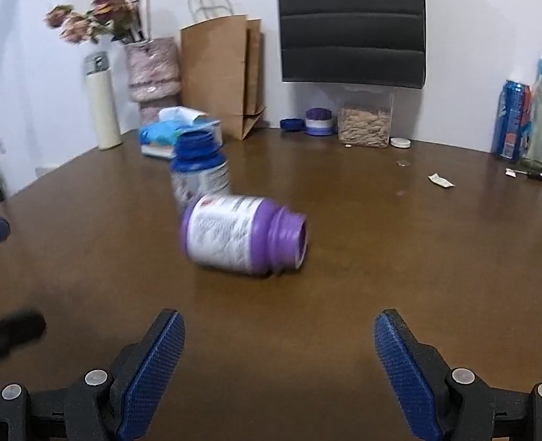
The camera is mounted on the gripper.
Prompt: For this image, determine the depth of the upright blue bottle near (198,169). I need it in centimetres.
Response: About 32.3 centimetres from the camera.

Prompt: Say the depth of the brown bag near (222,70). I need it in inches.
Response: Roughly 23.9 inches from the viewpoint.

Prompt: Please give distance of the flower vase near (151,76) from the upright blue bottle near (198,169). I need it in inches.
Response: Best guess: 18.2 inches.

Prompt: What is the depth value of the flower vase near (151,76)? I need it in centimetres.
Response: Somewhere near 63.9 centimetres.

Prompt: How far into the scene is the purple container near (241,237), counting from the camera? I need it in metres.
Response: Looks like 0.248 metres.

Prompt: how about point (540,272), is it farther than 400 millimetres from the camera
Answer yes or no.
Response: No.

